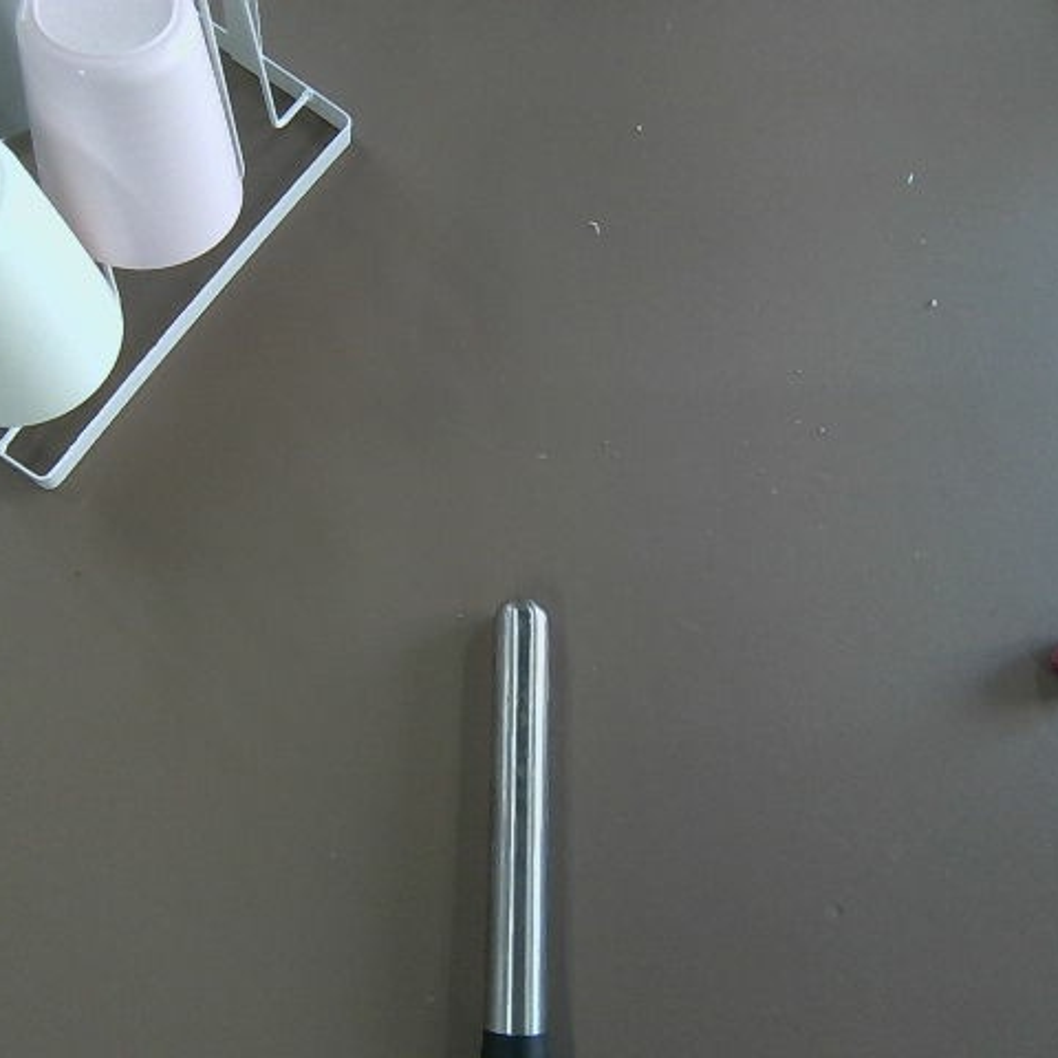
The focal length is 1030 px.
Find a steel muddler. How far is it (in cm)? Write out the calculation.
Pixel: (516, 829)
Edges: (492, 829), (547, 830)
Apparent size = sqrt((547 - 492)^2 + (830 - 829)^2) = 55 px
Physical size: about 2.3 cm
Depth = focal length * physical size / apparent size = 1030 * 2.3 / 55 = 43.1 cm
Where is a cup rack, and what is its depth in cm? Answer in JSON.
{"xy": [56, 472], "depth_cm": 44.4}
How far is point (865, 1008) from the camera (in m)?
0.43
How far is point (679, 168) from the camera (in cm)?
52.5
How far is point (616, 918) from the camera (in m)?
0.43
